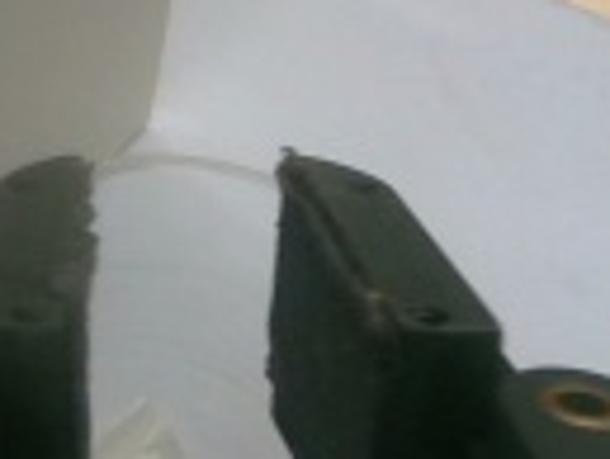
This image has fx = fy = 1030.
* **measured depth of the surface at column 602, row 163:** 0.32 metres
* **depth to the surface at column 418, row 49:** 0.33 metres
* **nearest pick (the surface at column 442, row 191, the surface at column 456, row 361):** The surface at column 456, row 361
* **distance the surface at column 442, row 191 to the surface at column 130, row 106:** 0.09 metres
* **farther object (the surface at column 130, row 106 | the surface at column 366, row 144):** The surface at column 366, row 144
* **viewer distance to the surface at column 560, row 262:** 0.29 metres
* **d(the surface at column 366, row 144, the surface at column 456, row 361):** 0.22 metres
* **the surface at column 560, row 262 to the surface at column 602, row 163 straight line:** 0.04 metres
